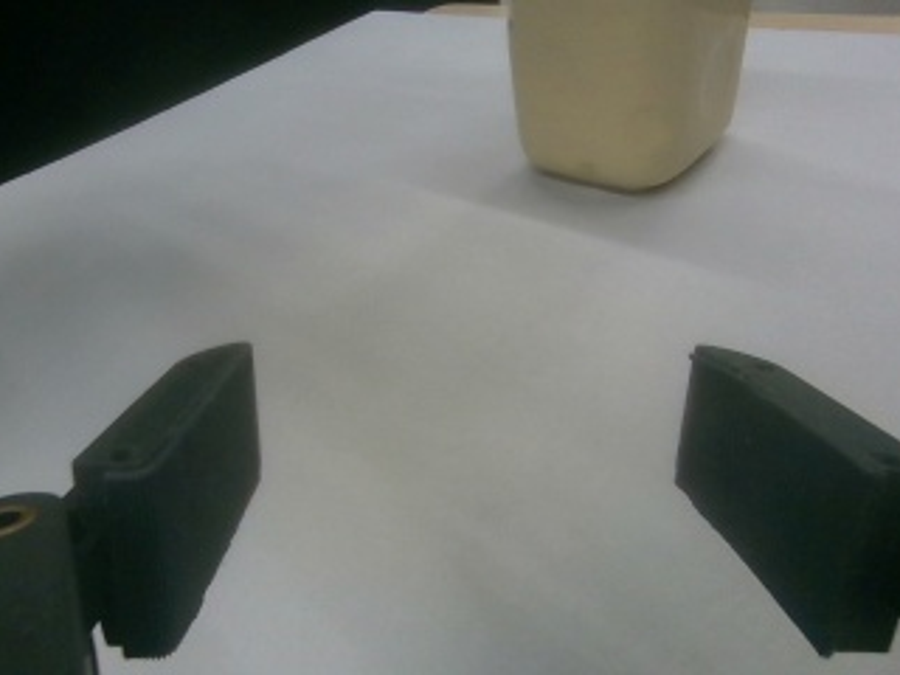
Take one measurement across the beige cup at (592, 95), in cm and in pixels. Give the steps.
Physical size ≈ 9.7 cm
Endpoints: (516, 95), (735, 95)
Apparent size = 735 - 516 = 219 px
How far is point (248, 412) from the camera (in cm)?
9.4
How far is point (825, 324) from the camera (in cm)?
20.1
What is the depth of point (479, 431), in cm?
19.7
